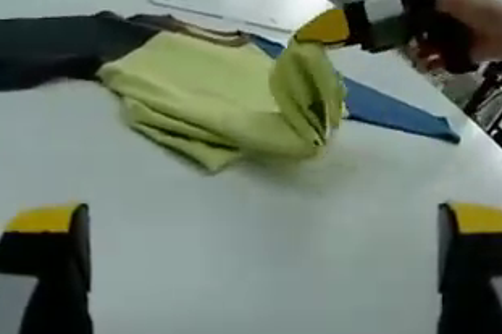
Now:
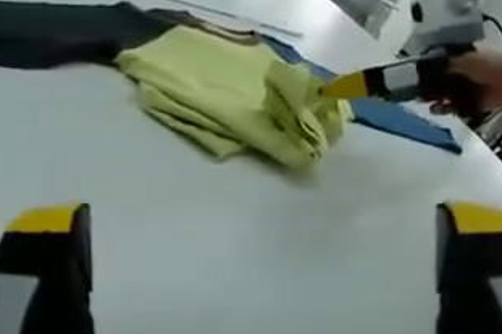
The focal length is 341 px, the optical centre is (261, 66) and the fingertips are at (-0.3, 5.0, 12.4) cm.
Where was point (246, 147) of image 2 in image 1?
[240, 155]
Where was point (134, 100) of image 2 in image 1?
[120, 116]
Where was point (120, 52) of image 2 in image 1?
[102, 65]
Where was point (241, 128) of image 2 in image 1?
[233, 132]
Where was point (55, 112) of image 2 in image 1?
[39, 134]
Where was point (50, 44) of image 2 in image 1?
[31, 62]
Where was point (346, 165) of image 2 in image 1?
[343, 164]
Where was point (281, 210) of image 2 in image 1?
[278, 215]
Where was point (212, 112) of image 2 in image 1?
[201, 120]
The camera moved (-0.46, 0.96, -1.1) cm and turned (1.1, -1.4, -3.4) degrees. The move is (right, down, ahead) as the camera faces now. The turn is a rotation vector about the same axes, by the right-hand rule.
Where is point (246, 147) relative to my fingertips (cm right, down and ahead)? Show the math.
In image 1: (240, 155)
Lens distortion: small
With the camera's turn undone = (240, 155) rotated by (-1.1, 1.4, 3.4) degrees = (243, 161)
Disparity in y = 161 − 147 = 14 px
Pixels from centre = 161 − 66 = 95 px
Depth = (focal length × move down − pixels from centre × move ahead) / disparity = (341 × 0.96 − 95 × (-1.1)) / 14 = (327.36 − (-104.5)) / 14 = 431.86 / 14 = 30.8 cm
Right of the camera ≈ -1.4 cm
Down from the camera ≈ 7.5 cm
Offset = (right, down, depth) − fingertips = (-1.4, 7.5, 30.8) − (-0.3, 5.0, 12.4) = (-1.1, 2.5, 18.4) cm
Would the fingertips close on that exact spot? no
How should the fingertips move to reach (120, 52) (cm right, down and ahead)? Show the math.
In image 1: (102, 65)
Lens distortion: large, but it mostly cancels out here
With the camera's turn undone = (102, 65) rotated by (-1.1, 1.4, 3.4) degrees = (112, 62)
Disparity in y = 62 − 52 = 10 px
Pixels from centre = 62 − 66 = -4 px
Depth = (focal length × move down − pixels from centre × move ahead) / disparity = (341 × 0.96 − (-4) × (-1.1)) / 10 = (327.36 − 4.4) / 10 = 322.96 / 10 = 32.3 cm
Right of the camera ≈ -14.3 cm
Down from the camera ≈ -1.4 cm
Offset = (right, down, depth) − fingertips = (-14.3, -1.4, 32.3) − (-0.3, 5.0, 12.4) = (-14.0, -6.4, 19.9) cm
Would the fingertips close on that exact spot? no
